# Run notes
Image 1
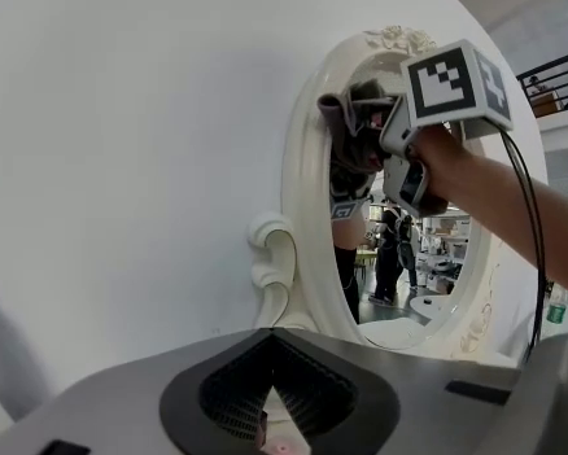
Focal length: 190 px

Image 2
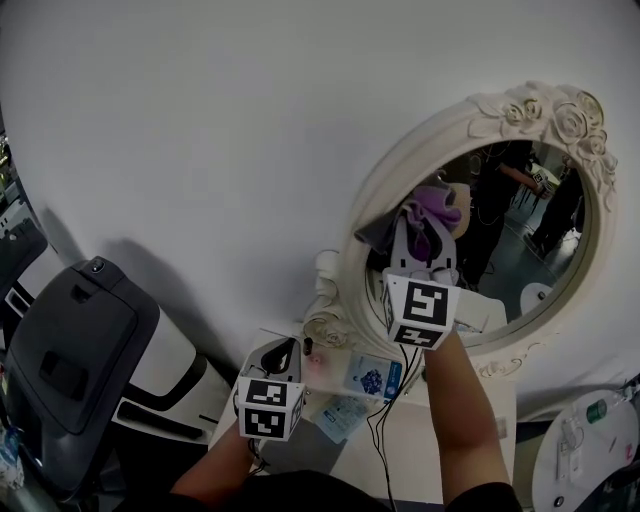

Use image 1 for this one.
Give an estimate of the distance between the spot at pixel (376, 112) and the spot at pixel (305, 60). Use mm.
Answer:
154
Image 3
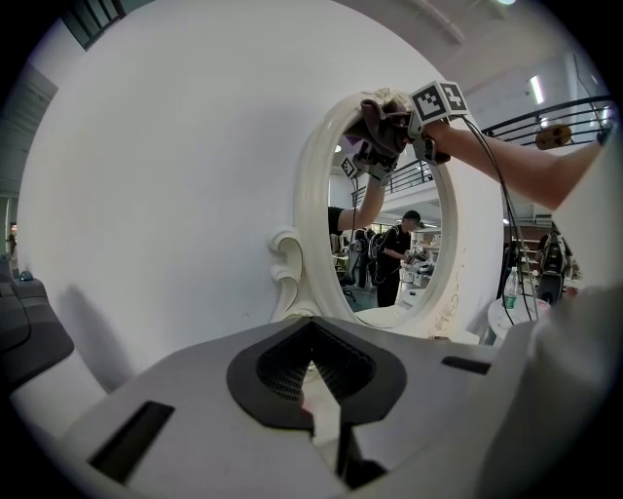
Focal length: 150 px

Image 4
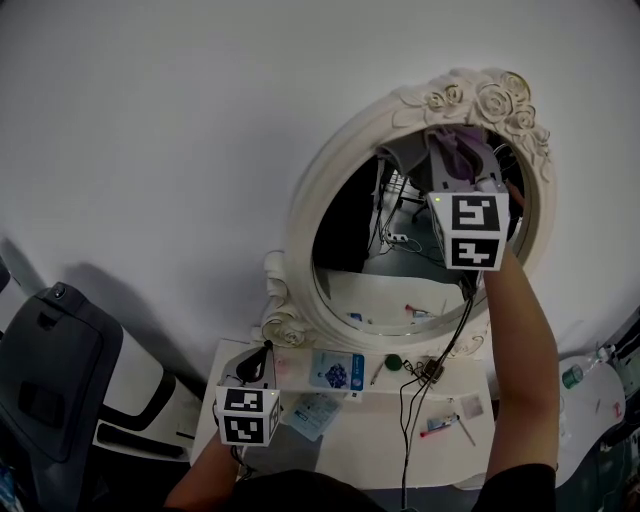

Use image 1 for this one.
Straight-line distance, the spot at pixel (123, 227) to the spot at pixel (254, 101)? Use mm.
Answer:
240
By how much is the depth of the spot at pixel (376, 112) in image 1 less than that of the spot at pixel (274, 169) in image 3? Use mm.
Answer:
45
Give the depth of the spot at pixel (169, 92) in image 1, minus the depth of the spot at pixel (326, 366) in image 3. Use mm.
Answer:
122
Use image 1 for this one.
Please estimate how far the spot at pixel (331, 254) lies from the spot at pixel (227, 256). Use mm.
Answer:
133
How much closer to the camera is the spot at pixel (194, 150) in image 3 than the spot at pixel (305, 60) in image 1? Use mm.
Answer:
59
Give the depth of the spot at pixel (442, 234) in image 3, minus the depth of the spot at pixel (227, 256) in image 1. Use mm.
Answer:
149
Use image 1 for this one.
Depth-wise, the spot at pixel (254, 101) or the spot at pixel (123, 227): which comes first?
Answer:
spot at pixel (123, 227)
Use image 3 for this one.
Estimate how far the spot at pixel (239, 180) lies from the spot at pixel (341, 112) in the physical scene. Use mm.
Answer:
237
